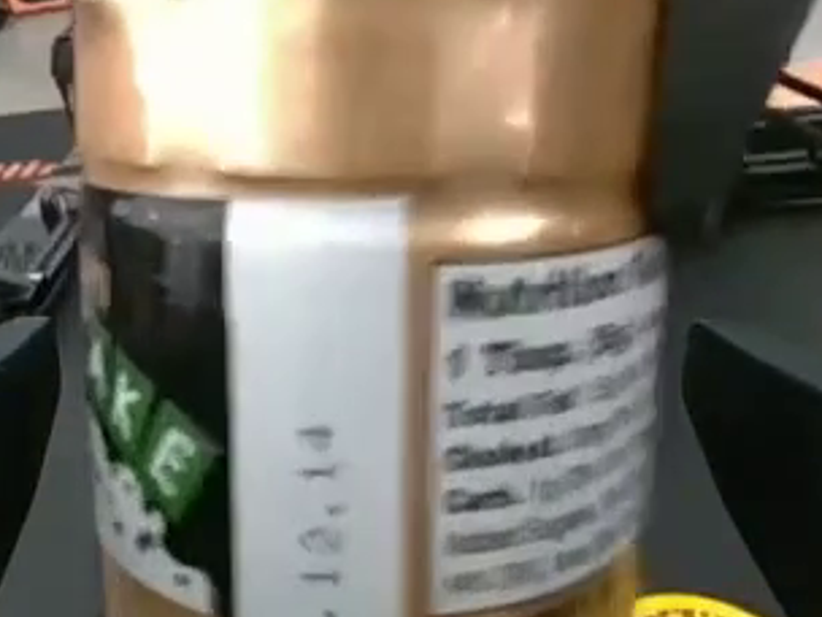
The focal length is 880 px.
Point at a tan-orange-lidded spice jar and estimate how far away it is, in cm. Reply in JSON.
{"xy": [371, 250], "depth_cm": 6.7}
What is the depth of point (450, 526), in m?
0.071
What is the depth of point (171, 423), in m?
0.076
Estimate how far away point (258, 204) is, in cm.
7.0
